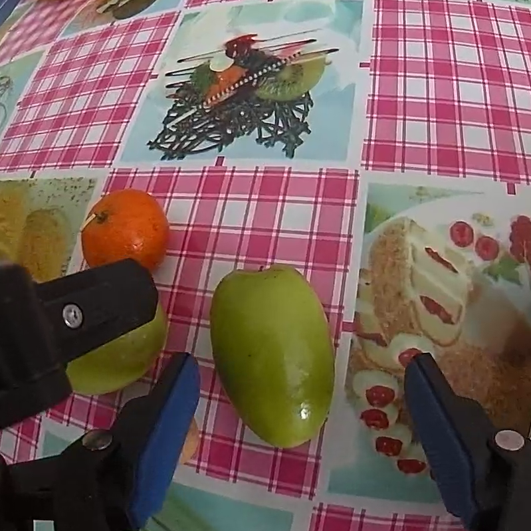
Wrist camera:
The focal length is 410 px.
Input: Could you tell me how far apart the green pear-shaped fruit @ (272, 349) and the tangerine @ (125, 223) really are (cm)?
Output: 7.4
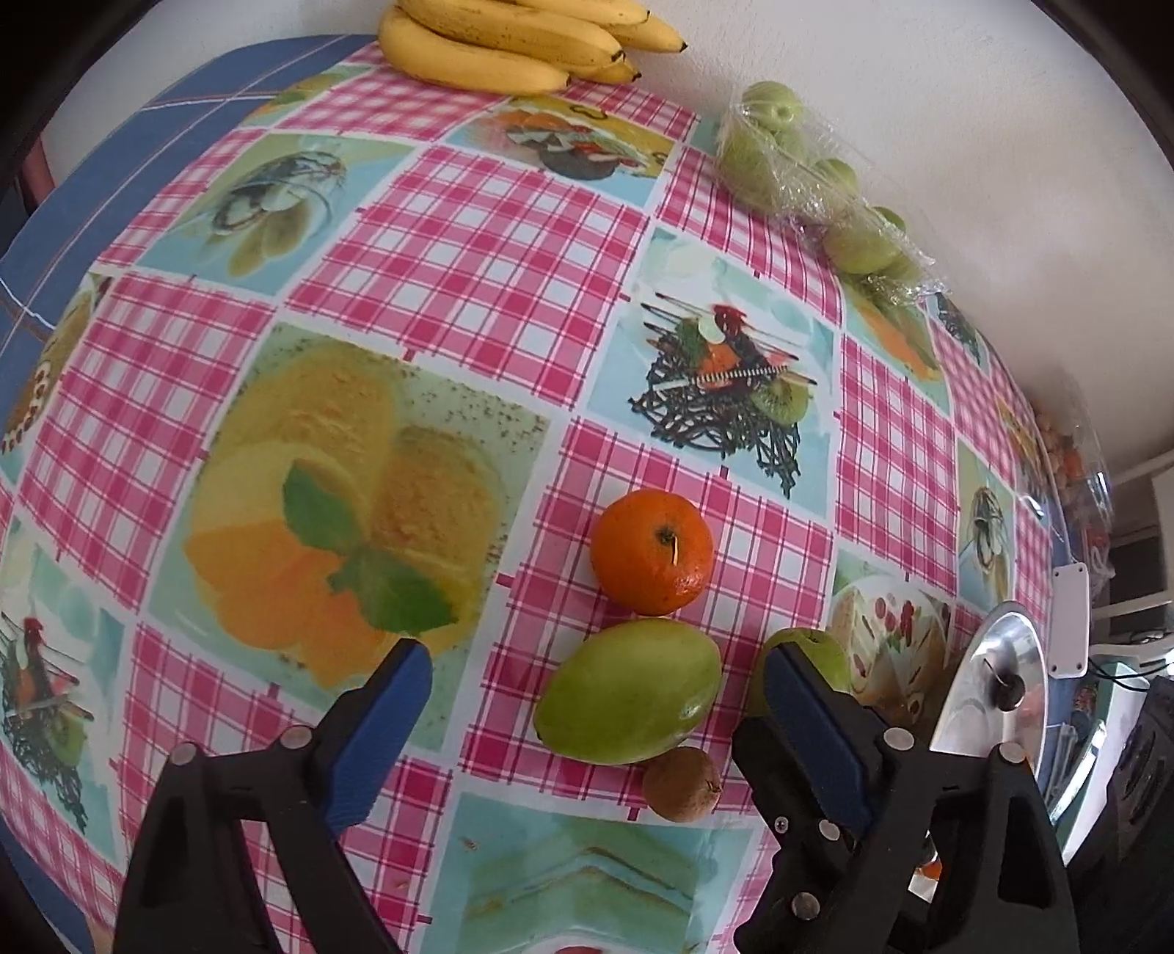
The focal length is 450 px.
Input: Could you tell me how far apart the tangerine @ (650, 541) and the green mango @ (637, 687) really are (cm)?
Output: 3.9
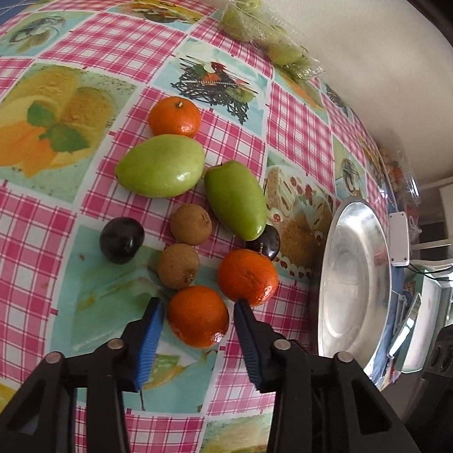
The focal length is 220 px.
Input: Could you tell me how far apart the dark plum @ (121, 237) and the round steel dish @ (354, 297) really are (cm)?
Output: 29.5
